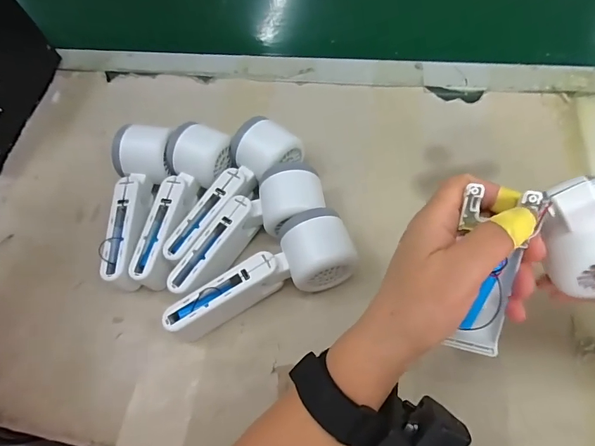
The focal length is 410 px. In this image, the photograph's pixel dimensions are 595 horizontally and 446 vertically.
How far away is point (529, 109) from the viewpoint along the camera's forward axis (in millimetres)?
428

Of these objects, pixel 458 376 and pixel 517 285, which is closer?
pixel 517 285

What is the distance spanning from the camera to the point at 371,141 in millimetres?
434

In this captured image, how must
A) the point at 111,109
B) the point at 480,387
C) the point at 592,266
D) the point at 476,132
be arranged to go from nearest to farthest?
the point at 592,266 → the point at 480,387 → the point at 476,132 → the point at 111,109

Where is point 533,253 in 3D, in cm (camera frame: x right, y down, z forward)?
(13.8, 1.8, 23.9)

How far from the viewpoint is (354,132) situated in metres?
0.442

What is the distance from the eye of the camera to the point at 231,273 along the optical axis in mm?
340

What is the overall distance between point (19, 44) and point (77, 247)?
249mm

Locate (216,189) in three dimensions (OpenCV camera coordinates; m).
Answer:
(-0.076, -0.031, 0.381)

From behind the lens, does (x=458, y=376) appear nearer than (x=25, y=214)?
Yes

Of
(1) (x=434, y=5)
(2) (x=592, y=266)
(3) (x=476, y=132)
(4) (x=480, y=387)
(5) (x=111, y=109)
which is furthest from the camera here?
(1) (x=434, y=5)

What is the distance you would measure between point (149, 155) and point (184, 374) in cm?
20.7

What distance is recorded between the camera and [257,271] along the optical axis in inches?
13.28

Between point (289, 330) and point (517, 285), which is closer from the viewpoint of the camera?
point (517, 285)

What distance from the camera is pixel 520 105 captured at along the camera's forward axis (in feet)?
1.415

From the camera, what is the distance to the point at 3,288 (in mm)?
396

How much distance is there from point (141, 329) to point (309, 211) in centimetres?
18.7

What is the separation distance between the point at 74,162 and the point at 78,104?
0.285 feet

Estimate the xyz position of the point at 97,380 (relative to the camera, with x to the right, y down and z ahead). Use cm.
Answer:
(-17.1, 13.4, 34.9)

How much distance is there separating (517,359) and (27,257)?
1.511ft

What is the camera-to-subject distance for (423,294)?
0.221 m

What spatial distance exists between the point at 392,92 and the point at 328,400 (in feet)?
1.109

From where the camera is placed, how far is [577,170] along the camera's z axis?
1.275ft
